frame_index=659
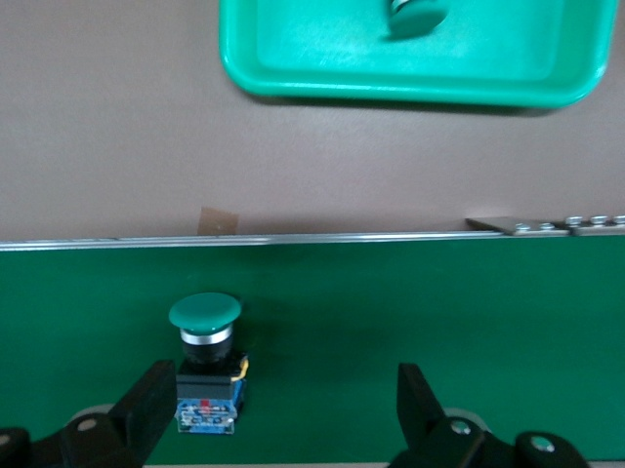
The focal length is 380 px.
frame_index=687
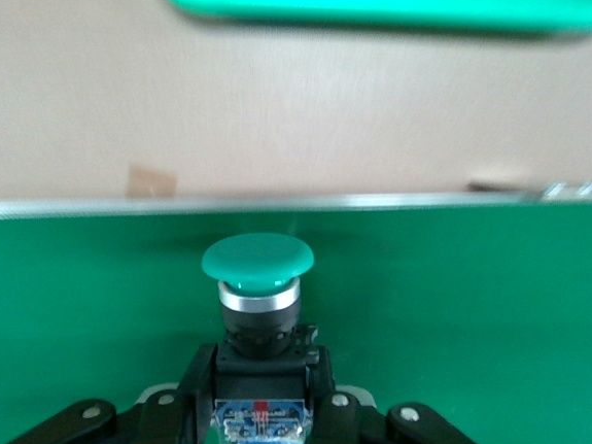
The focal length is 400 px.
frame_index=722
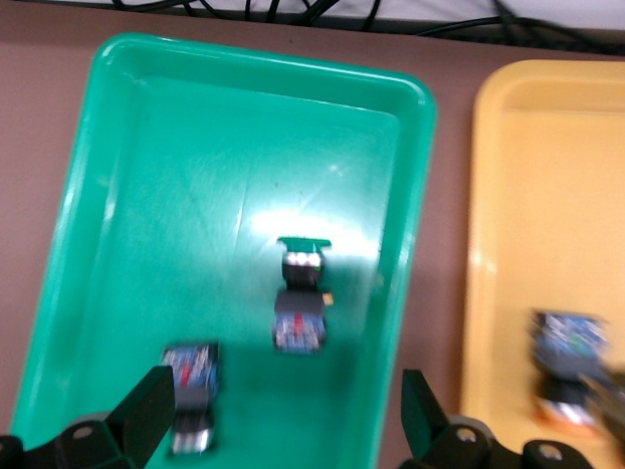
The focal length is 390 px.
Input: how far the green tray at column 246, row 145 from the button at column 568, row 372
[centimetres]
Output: 27.3
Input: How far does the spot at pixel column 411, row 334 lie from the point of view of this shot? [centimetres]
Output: 28.1
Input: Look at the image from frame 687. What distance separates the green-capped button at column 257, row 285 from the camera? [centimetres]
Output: 12.9
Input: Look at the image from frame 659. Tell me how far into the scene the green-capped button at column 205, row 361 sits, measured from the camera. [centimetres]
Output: 21.0
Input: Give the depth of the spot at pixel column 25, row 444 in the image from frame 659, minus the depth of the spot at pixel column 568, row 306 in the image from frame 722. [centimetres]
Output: -17.4
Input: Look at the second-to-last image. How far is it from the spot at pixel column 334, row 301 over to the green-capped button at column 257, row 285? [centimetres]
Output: 5.8
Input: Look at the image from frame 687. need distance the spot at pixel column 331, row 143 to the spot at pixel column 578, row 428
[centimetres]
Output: 18.9
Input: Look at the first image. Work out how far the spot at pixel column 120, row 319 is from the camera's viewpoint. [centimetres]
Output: 23.1
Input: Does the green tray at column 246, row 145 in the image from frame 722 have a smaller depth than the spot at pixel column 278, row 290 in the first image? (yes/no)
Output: no
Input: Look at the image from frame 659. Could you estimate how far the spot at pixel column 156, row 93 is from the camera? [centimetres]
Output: 27.6
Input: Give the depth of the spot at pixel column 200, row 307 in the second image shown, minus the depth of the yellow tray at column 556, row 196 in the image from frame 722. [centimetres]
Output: -10.4
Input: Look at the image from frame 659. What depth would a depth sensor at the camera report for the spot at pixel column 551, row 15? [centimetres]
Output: 26.1
